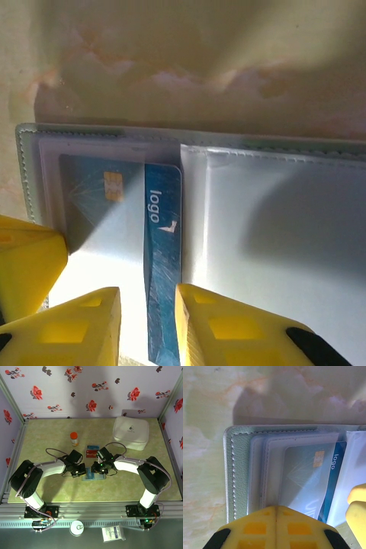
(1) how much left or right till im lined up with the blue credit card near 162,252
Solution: 0.2 in right
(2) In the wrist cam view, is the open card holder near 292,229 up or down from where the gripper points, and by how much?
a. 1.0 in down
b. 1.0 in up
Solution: b. 1.0 in up
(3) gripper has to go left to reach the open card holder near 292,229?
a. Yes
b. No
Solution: b. No
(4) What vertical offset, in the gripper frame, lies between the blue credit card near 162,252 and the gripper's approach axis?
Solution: 0.3 in up
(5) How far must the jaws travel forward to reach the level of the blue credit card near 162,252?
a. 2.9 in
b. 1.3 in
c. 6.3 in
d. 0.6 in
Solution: d. 0.6 in
